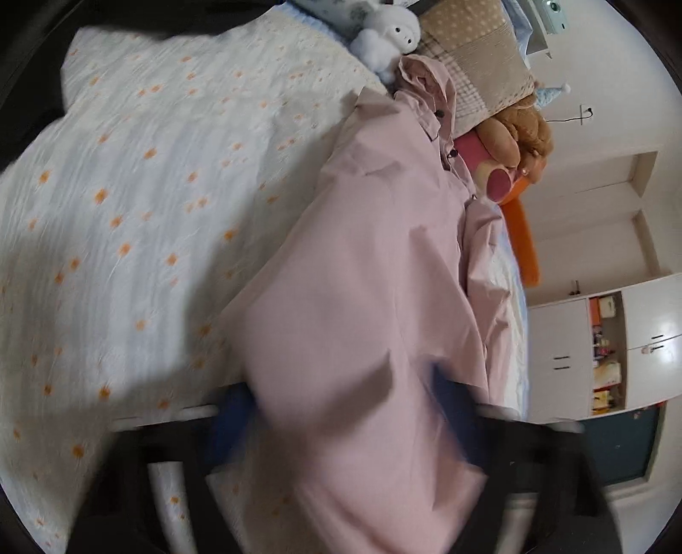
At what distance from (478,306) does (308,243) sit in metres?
0.25

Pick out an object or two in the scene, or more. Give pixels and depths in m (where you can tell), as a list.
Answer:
- brown plush bear [516,137]: 0.549 m
- daisy-print bedspread [141,205]: 0.098 m
- large pale pink shirt [375,273]

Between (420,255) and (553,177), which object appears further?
(553,177)

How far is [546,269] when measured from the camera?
199.2 centimetres

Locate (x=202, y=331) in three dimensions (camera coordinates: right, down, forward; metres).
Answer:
(-0.072, 0.020, 0.119)

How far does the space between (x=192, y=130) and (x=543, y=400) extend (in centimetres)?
233.3

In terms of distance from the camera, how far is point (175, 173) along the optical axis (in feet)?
0.37

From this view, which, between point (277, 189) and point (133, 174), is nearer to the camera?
point (133, 174)

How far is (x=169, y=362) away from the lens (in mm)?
101

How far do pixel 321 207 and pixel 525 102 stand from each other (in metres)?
0.81

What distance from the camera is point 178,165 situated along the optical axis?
0.375ft

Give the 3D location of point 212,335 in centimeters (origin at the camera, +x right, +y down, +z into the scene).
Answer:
(-6.9, 2.2, 12.3)

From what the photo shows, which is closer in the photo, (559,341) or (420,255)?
(420,255)

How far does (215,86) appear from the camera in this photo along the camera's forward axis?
5.12 inches

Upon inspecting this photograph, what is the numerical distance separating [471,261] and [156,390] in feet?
1.17

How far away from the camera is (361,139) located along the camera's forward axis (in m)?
0.17

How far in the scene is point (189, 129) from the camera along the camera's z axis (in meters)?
0.12

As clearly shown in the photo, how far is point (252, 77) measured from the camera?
155mm
